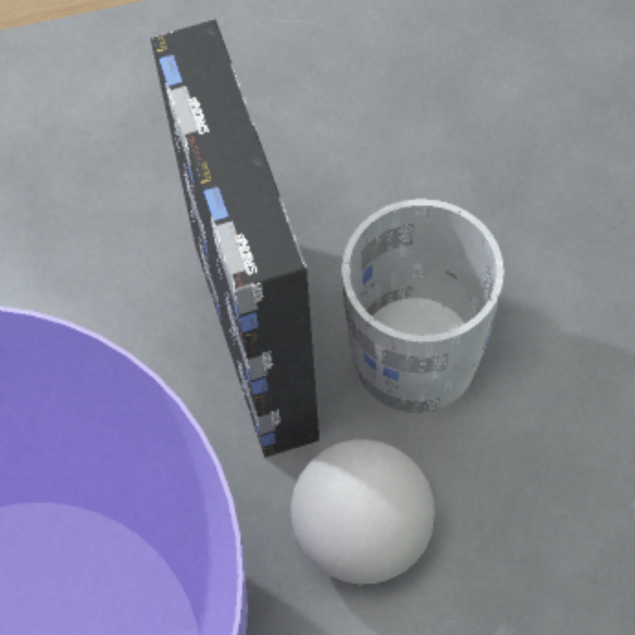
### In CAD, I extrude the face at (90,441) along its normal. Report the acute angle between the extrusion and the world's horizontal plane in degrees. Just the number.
13

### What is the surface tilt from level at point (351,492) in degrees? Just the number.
9

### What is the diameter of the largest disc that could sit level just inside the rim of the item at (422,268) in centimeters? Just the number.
6.6

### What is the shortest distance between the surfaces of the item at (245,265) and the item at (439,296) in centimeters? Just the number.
2.5

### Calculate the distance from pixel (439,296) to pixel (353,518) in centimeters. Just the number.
14.9

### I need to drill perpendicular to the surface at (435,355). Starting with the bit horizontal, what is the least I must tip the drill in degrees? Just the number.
1

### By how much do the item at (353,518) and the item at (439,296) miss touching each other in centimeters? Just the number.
3.0

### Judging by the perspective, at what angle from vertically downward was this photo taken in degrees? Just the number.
25

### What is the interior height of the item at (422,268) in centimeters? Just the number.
9.0

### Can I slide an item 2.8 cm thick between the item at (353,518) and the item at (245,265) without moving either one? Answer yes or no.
No.

